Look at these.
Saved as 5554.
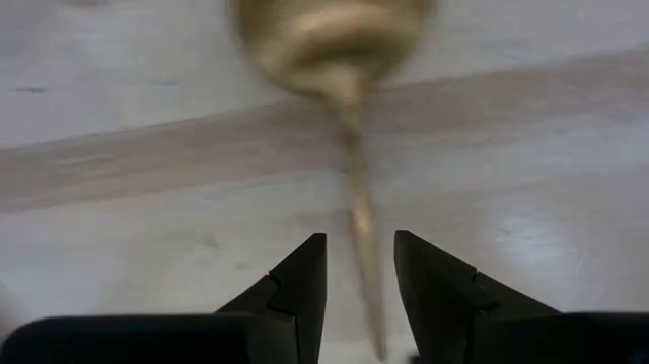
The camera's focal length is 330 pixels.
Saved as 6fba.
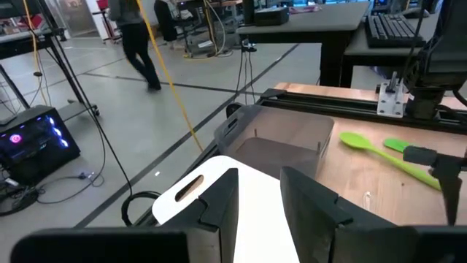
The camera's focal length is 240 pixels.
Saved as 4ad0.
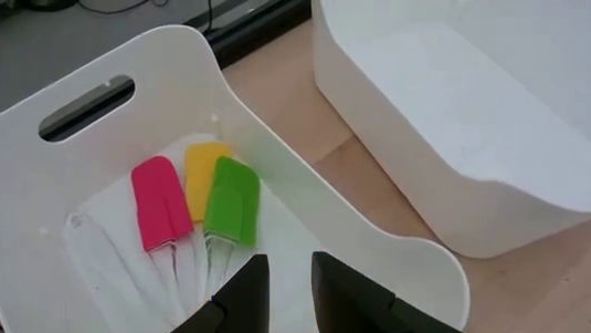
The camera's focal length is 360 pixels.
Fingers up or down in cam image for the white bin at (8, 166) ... up
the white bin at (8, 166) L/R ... left
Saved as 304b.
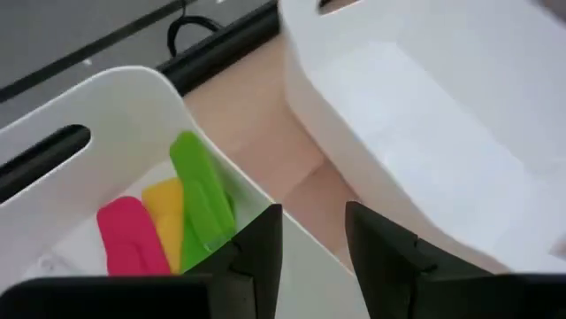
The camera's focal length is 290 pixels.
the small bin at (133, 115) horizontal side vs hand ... left
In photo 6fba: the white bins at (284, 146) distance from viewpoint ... 19 inches
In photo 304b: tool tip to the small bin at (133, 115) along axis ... 2 inches
